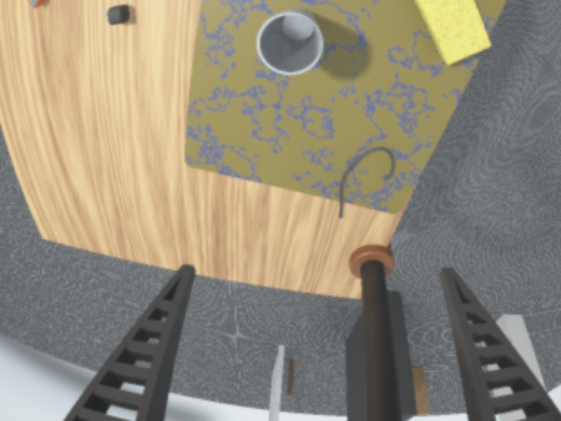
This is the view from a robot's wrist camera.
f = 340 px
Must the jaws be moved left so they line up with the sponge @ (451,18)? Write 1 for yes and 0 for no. 0
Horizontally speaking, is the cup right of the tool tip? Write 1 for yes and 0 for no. 0
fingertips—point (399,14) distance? about 15.3 in
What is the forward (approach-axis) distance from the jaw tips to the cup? about 14.0 in
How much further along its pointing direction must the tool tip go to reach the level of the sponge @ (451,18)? about 13.3 in
